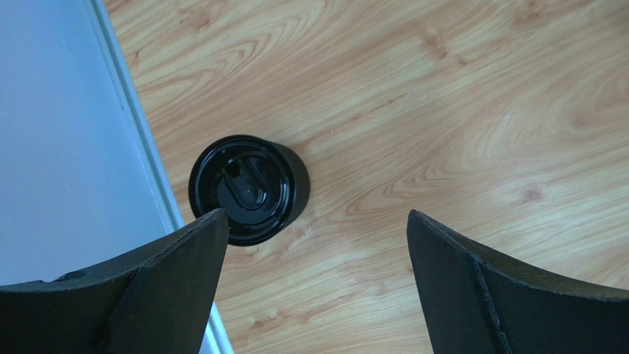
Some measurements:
Looking down the gripper's axis, the fingertips are behind the black lid near [243, 182] by 9.1 centimetres.
Measured sideways from the fingers, the position of the black lid near [243, 182] is 6.4 centimetres left.
